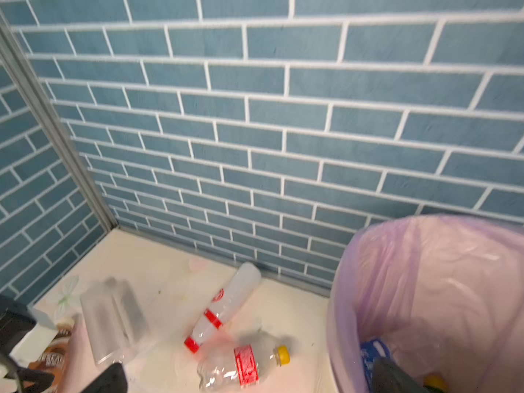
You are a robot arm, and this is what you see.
How much do the fingers need to go left or right to get in line with the yellow cap at pixel 283,352, in inches?
Answer:
2.8 to the right
Would a 19 inches advance of the TCP along its approach vector fall short of the yellow cap at pixel 283,352? True or false?
Answer:
False.
What is the fingertip distance to the red cap at pixel 190,343, in inches? Just the number.
Answer:
17.7
